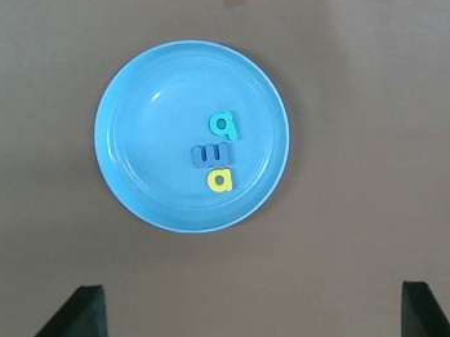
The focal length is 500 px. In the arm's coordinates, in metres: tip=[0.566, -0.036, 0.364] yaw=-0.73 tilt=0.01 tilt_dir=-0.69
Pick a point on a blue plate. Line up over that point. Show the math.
Blue plate: pixel (148, 138)
Spot straight below the gripper: (274, 133)
Error right in the picture ≈ -0.132 m
Error up in the picture ≈ -0.004 m
Picture right, in the arm's axes = (cos(yaw), sin(yaw)) = (cos(-0.73), sin(-0.73)) = (0.745, -0.667)
Picture up, in the arm's axes = (-sin(yaw), cos(yaw)) = (0.667, 0.745)
Move = error right × picture right + error up × picture up = -0.132 × (0.745, -0.667) + (-0.004) × (0.667, 0.745) = (-0.101, 0.085) m
New position = tip + move = (0.566, -0.036) + (-0.101, 0.085) = (0.465, 0.049) m
Distance to move = √((-0.101)² + 0.085²) = 0.132 m
Already lined up (within 0.02 m)? 0.132 ≥ 0.02, so no
